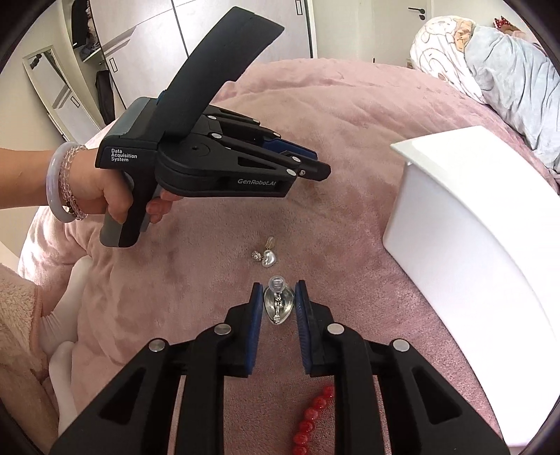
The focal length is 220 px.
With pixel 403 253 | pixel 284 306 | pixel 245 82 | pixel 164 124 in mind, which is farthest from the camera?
pixel 245 82

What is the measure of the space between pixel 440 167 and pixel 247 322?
0.123 m

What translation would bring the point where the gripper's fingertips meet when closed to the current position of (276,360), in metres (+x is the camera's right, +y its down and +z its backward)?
(-0.004, 0.053, -0.003)

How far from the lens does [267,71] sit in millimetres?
409

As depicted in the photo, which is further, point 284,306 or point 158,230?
point 158,230

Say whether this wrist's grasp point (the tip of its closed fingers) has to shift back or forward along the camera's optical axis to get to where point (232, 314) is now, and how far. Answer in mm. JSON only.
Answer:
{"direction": "back", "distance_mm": 41}

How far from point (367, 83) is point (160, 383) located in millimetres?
587

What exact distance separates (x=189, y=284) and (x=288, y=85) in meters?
0.436

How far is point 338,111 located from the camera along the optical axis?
12.37 inches

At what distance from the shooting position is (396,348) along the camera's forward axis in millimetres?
60

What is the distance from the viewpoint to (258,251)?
0.599 feet

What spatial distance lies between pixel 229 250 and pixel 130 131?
0.423 ft

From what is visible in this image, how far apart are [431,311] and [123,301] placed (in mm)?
282

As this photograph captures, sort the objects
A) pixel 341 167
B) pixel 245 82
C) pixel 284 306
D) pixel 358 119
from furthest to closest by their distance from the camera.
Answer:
1. pixel 245 82
2. pixel 358 119
3. pixel 341 167
4. pixel 284 306

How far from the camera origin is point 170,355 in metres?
0.061

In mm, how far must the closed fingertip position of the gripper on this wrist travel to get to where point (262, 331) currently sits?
42

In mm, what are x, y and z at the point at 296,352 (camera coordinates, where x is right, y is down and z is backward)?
(12, 84, -134)

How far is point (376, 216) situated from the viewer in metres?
0.190

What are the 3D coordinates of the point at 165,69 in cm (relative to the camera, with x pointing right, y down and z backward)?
(-91.0, -128.9, -115.1)

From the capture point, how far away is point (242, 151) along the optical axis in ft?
0.422

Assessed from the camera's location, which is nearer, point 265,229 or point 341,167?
point 265,229

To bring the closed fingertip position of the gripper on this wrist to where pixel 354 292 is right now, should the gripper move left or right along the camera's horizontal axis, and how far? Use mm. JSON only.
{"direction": "right", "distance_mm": 55}

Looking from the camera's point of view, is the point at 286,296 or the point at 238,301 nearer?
the point at 286,296

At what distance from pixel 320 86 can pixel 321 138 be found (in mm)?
221

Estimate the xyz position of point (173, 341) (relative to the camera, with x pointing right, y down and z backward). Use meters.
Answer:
(-0.087, 0.089, -0.145)

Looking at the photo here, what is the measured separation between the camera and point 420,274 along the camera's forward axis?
0.136 metres

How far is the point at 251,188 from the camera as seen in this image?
0.388 feet
